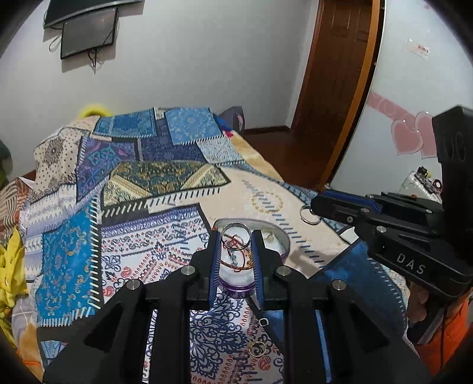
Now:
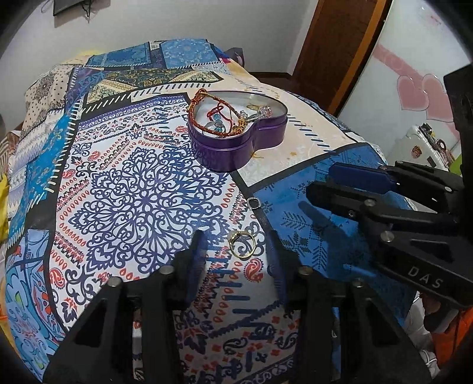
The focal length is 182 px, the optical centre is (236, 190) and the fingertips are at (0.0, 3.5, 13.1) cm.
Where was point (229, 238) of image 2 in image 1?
[247, 346]
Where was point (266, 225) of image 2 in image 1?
[272, 335]
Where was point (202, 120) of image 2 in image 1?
[222, 253]
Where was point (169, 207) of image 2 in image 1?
[202, 326]
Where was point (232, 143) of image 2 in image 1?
[247, 281]
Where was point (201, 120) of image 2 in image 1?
[220, 253]
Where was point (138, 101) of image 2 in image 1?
[156, 212]
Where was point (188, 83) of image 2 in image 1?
[199, 189]
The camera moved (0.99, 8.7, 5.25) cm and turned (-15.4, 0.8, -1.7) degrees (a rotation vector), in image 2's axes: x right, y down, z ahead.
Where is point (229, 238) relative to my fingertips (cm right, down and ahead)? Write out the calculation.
Match in image 1: (247, 346)
Lens distortion: too large to triangulate
Estimated depth: about 12.4 cm
Right of the camera = (x - centre x) * depth / focal length = (229 - 236) * 12.4 / 182 = -0.5 cm
Down from the camera = (y - centre y) * depth / focal length = (238 - 190) * 12.4 / 182 = 3.3 cm
From the fingertips = (right, down, depth) - fingertips = (-0.5, 3.3, 12.4) - (0.0, 3.5, 13.1) = (-0.5, -0.2, -0.7) cm
Between the fingers? yes
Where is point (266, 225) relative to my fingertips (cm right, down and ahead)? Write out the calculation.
Match in image 1: (272, 335)
Lens distortion: too large to triangulate
Estimated depth: about 13.1 cm
Right of the camera = (x - centre x) * depth / focal length = (266 - 236) * 13.1 / 182 = 2.2 cm
Down from the camera = (y - centre y) * depth / focal length = (225 - 190) * 13.1 / 182 = 2.5 cm
From the fingertips = (right, down, depth) - fingertips = (2.2, 2.5, 13.1) - (0.0, 3.5, 13.1) = (2.2, -1.0, 0.0) cm
Between the fingers? maybe
